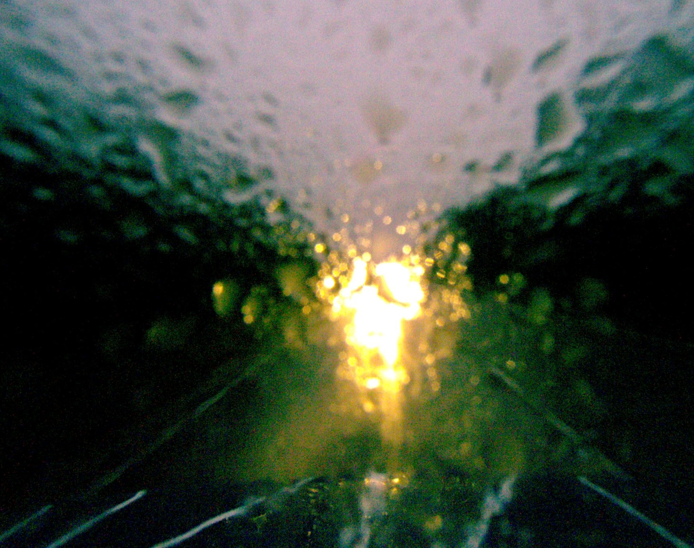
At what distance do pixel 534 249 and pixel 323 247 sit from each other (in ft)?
123

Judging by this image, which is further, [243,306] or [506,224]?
[506,224]

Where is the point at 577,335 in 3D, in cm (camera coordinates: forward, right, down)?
(920, 558, 149)

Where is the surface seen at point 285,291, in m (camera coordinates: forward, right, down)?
(29.37, -4.47, 1.29)

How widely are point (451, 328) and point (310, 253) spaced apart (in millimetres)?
37326

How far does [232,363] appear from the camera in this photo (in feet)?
26.4

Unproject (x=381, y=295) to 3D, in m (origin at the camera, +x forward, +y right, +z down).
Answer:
(23.59, 2.05, 1.27)

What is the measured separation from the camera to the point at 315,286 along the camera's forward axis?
135 feet

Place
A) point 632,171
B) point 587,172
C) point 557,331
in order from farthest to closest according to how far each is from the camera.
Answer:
point 587,172, point 632,171, point 557,331

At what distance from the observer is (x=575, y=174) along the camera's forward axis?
24176 mm

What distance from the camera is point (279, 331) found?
11.9 meters

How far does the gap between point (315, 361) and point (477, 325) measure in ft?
19.0

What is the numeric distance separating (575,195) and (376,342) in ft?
60.4

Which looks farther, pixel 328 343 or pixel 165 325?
pixel 165 325

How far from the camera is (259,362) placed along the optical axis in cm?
773

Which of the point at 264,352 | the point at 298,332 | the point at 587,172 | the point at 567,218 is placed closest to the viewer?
the point at 264,352

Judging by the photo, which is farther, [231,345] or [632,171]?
[632,171]

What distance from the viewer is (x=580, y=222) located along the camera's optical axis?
23.8 metres

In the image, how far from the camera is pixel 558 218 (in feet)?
79.5

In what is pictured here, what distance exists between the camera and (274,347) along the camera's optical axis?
378 inches

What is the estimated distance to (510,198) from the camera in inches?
1365

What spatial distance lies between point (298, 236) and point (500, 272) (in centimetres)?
2204

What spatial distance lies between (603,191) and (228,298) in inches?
830
